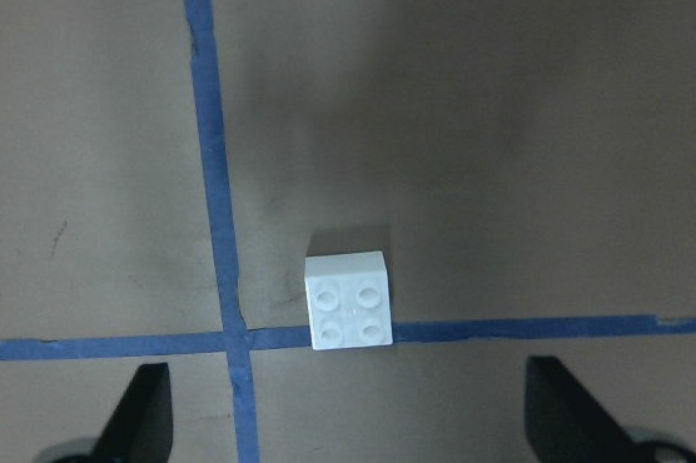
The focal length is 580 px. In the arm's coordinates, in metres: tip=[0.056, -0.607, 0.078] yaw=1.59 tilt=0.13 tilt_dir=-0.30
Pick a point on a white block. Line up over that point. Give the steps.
White block: at (347, 284)
Going straight down, the gripper lands at: (338, 277)
Offset right in the picture ~ 0.003 m
Offset up in the picture ~ -0.003 m
Picture right, in the arm's axes = (cos(yaw), sin(yaw)) = (cos(1.59), sin(1.59)) = (-0.019, 1.000)
Picture up, in the arm's axes = (-sin(yaw), cos(yaw)) = (-1.000, -0.019)
Move = offset right * picture right + offset up * picture up = 0.003 * (-0.019, 1.000) + (-0.003) * (-1.000, -0.019) = (0.003, 0.003) m
Target = tip + move = (0.056, -0.607) + (0.003, 0.003) = (0.059, -0.604) m
Distance to move = sqrt(0.003**2 + 0.003**2) = 0.004 m
Lined up before the move (within 0.02 m)? 0.004 < 0.02, so yes
